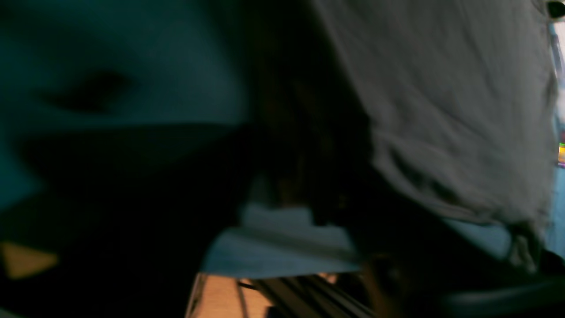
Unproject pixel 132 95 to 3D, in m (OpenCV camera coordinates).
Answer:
(-0.055, -0.024, 0.085)

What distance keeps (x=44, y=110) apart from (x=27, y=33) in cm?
2.3

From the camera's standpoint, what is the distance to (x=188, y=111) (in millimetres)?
94

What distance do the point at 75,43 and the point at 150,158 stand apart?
0.043m

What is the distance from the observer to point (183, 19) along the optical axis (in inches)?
3.62

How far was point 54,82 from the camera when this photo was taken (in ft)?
0.243

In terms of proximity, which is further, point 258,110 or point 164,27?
point 258,110

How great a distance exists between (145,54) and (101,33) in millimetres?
14

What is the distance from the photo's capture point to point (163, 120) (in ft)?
0.295

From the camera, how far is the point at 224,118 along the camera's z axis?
0.102 m

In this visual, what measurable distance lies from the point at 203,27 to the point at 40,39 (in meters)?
0.051

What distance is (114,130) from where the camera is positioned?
0.270ft

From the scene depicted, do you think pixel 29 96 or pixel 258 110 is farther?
pixel 258 110

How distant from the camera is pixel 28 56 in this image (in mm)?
70

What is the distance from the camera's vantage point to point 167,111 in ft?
0.297

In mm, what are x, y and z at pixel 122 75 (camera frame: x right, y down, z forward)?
(-57, -30, 83)

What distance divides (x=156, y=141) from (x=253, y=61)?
5.3 cm

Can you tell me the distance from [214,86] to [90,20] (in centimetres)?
4.4

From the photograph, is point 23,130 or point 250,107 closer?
point 23,130

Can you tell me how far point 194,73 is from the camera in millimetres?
95

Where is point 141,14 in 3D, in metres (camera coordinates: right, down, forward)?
(-0.052, -0.053, 0.085)
